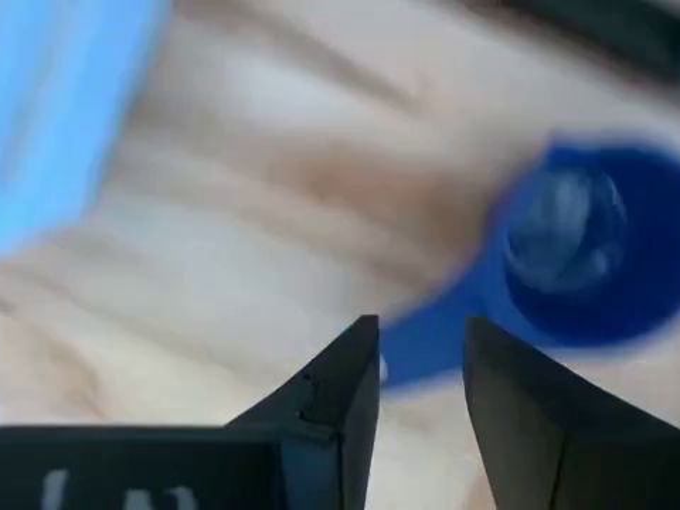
what's the real distance the purple measuring cup located at <598, 242> to the surface at <191, 61>
Use inches.
=> 6.9
Estimate the true distance between the surface at <308, 278> and the surface at <95, 330>. Use inches.
=> 3.6
For this photo, is the surface at <544, 427> or the purple measuring cup located at <598, 242> closer to the camera?
=> surface at <544, 427>
